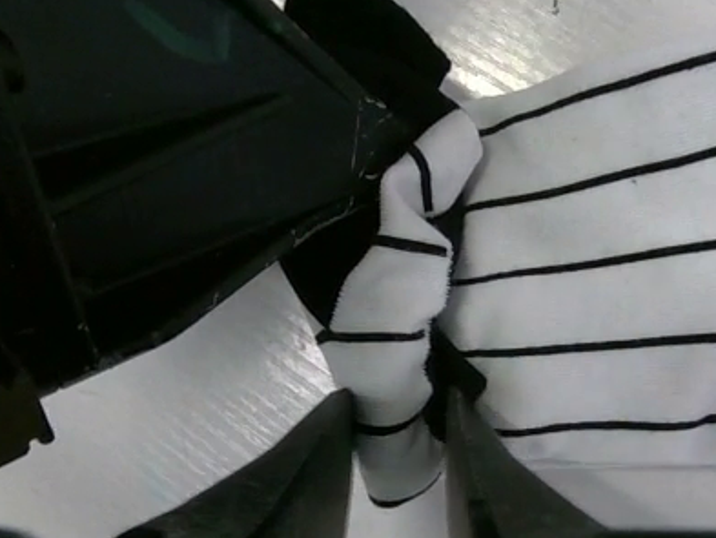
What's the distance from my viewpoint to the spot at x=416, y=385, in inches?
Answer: Somewhere near 5.6 inches.
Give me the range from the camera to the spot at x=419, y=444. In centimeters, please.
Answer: 14.7 centimeters or so.
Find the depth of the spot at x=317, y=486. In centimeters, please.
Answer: 10.3 centimeters or so.
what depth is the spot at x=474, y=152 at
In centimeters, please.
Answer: 14.8 centimeters, roughly.
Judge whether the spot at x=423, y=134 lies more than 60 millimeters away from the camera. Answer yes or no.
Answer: Yes
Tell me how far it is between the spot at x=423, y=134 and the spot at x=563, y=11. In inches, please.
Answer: roughly 1.6 inches
